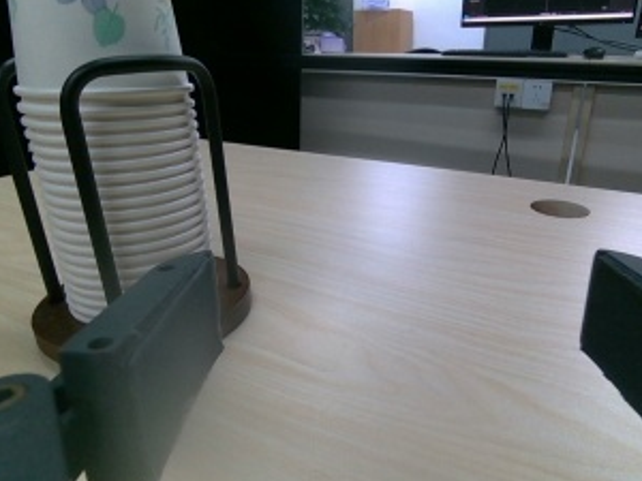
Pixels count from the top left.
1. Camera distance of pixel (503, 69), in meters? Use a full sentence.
The distance between the lens and pixel (503, 69) is 1.392 meters.
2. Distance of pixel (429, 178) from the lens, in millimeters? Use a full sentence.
Seen from the camera, pixel (429, 178) lies at a depth of 485 millimeters.
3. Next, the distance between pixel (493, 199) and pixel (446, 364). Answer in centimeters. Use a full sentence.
The straight-line distance between pixel (493, 199) and pixel (446, 364) is 25.3 centimeters.
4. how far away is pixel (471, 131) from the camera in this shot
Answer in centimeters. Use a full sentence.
In camera coordinates, pixel (471, 131) has a depth of 152.1 centimeters.
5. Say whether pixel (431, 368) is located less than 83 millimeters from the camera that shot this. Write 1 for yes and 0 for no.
0
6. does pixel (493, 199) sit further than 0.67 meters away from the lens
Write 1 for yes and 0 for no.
0
